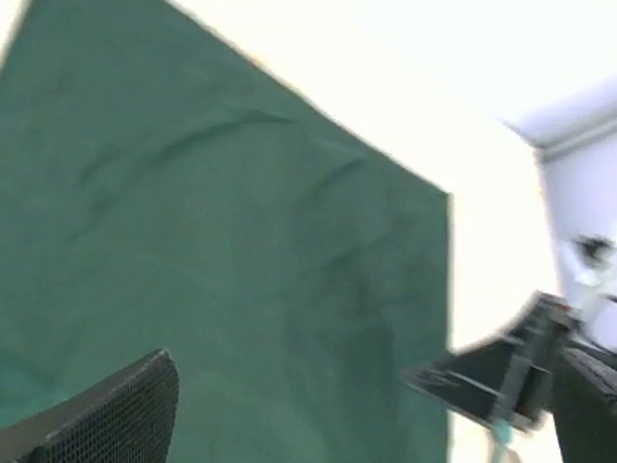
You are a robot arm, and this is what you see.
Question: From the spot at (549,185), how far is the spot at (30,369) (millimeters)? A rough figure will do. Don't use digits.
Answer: Eight hundred fifty-four millimetres.

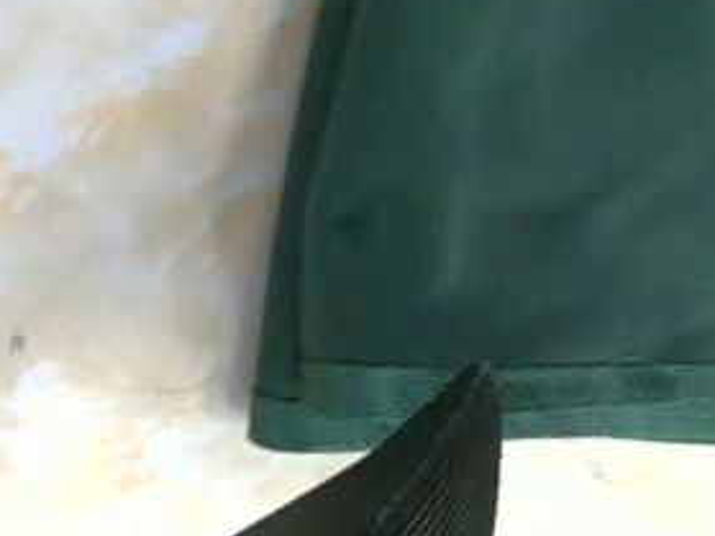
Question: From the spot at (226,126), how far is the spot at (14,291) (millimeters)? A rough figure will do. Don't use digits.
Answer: Thirty-eight millimetres.

